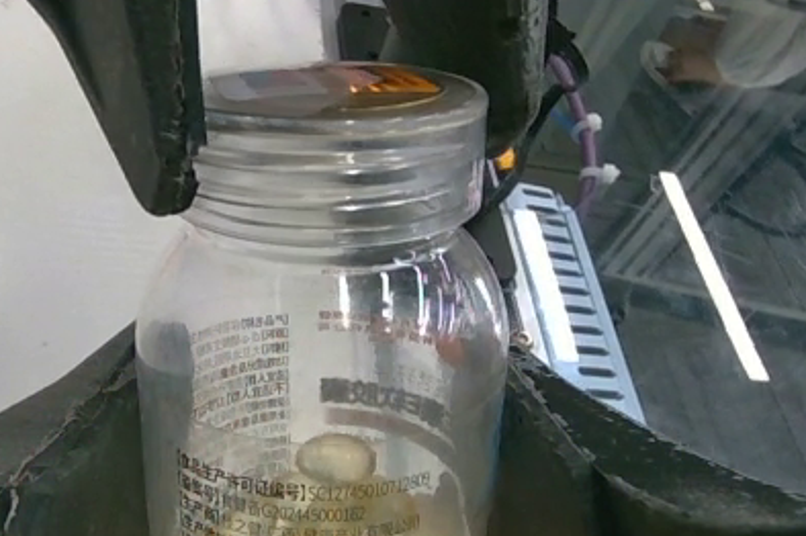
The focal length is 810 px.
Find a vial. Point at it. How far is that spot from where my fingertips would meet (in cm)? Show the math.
Where the fingertips would meet: at (322, 336), depth: about 14.9 cm
Vial: at (324, 332), depth: about 9.5 cm
Ahead = object depth - fingertip depth = 9.5 - 14.9 = -5.4 cm
Right of the fingertips: about 0.0 cm
Down from the fingertips: about -0.7 cm
Straight-line distance = sqrt(ahead^2 + right^2 + down^2) = sqrt((-5.4)^2 + 0.0^2 + (-0.7)^2) = 5.4 cm
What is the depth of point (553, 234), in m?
0.403
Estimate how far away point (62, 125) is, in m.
0.363
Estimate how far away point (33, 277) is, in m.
0.308
